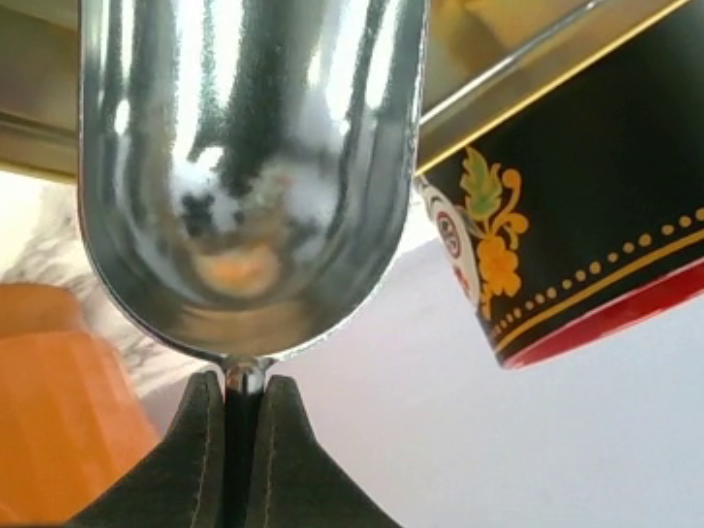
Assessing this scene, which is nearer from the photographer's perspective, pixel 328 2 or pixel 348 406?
pixel 328 2

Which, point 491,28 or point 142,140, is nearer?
point 142,140

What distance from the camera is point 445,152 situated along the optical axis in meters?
0.210

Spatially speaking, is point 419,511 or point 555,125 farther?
point 419,511

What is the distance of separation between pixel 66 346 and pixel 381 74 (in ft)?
0.750

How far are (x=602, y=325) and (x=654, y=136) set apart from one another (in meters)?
0.089

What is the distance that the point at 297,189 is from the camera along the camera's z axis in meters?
0.116

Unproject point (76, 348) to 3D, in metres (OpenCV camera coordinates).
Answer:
(-0.113, 0.034, 0.302)

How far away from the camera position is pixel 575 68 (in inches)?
7.69

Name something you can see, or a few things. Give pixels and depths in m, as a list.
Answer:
- scoop (249, 76): 0.109 m

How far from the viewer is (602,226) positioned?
19.5cm

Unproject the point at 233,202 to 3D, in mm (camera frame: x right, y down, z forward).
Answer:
(-18, -9, 116)

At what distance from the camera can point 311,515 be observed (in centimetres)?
8.0

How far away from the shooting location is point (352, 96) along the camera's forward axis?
0.113m

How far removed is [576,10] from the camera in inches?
7.76

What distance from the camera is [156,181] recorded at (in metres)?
0.114

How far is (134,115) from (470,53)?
120 mm

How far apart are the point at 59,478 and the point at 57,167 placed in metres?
0.158
